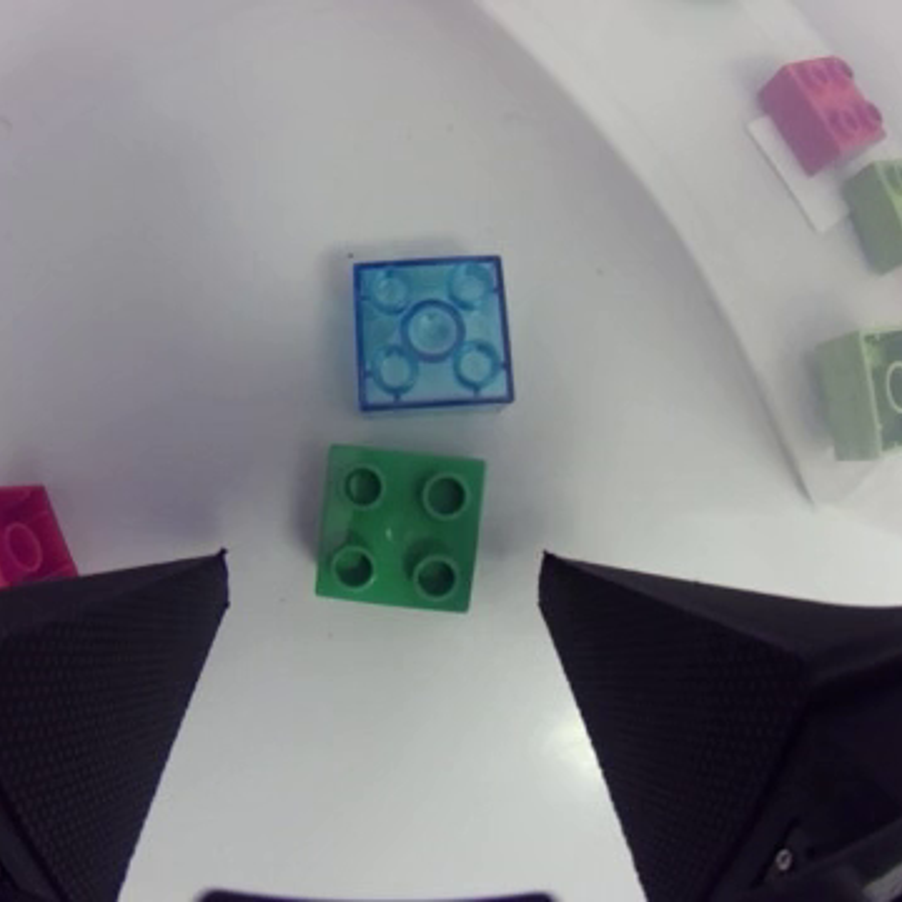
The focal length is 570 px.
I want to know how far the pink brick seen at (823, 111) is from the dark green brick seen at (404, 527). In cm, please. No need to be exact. approx. 17 centimeters
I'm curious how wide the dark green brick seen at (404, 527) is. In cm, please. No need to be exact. approx. 3 centimeters
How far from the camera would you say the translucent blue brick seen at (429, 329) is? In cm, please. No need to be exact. approx. 11 centimeters
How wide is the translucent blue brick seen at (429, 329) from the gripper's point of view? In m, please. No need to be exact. approx. 0.03 meters
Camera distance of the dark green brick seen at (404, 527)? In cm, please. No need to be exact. approx. 11 centimeters
